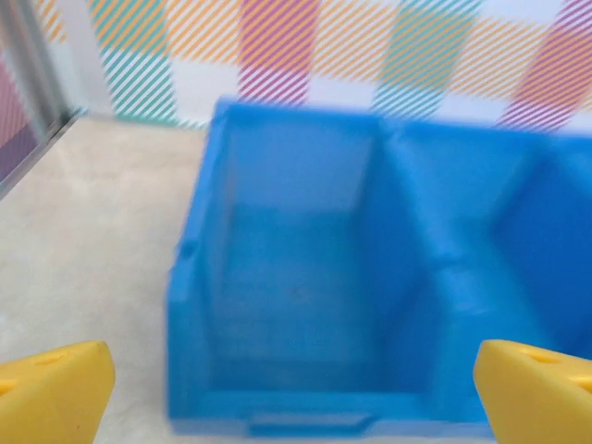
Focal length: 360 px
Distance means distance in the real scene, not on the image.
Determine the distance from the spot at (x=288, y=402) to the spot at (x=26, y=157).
475 millimeters
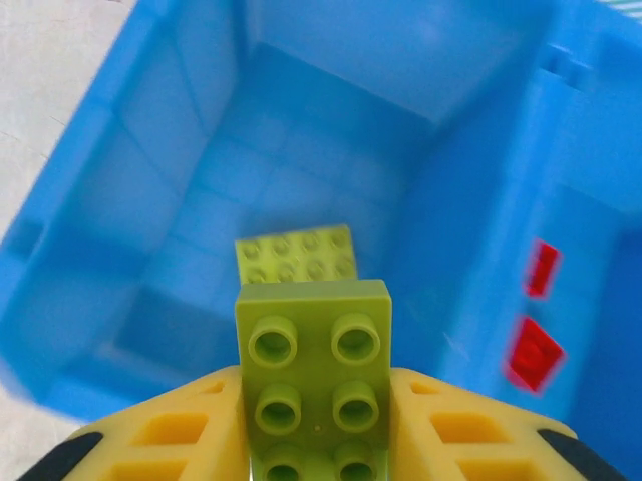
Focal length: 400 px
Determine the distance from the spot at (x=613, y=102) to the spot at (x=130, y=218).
233 millimeters
